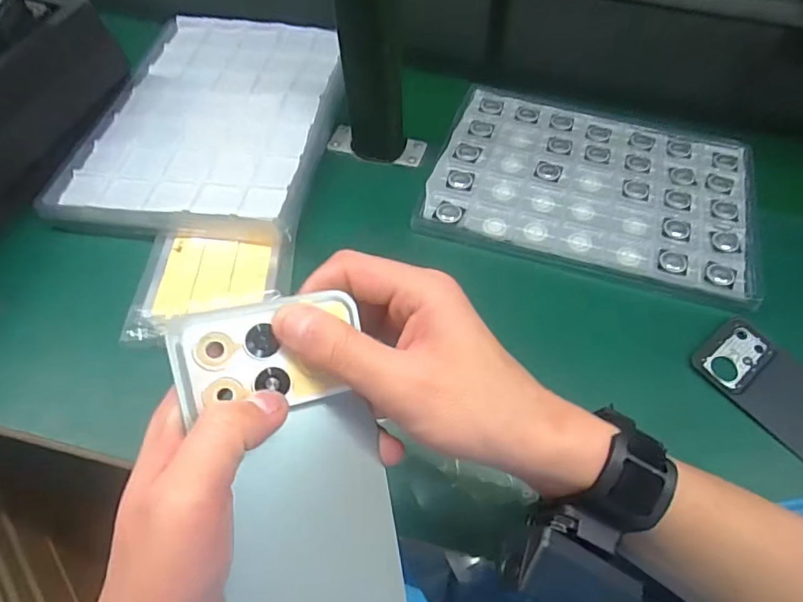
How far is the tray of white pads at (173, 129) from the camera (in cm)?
51.1
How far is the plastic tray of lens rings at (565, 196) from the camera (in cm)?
50.2
